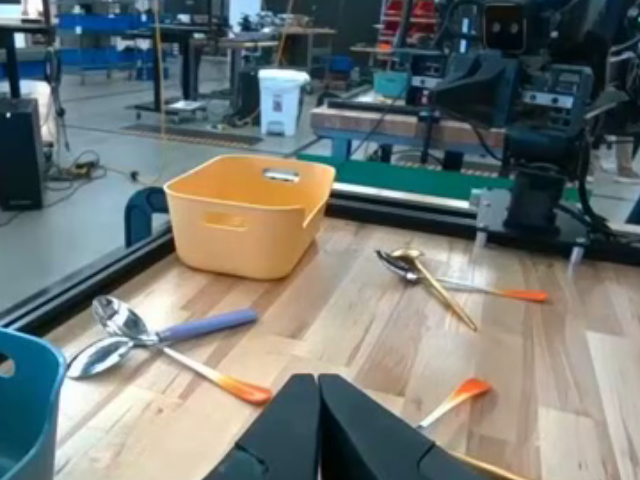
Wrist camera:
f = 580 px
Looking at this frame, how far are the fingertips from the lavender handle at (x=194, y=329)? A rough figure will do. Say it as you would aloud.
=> Thirty-six centimetres
